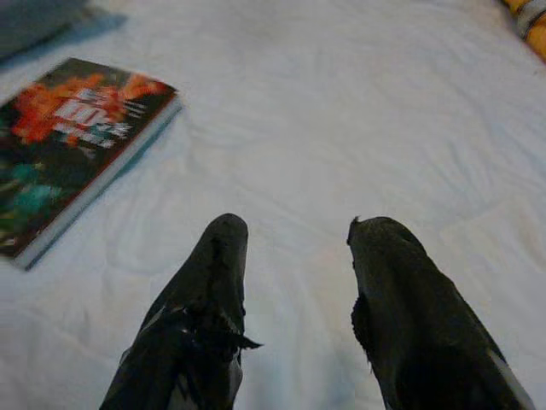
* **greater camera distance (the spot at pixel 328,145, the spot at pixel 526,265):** The spot at pixel 328,145.
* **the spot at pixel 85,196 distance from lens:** 10.8 inches.
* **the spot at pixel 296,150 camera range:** 12.8 inches.
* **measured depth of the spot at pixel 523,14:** 17.8 inches.
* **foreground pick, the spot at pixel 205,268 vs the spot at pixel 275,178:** The spot at pixel 205,268.
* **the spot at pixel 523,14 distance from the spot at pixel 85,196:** 22.3 inches.
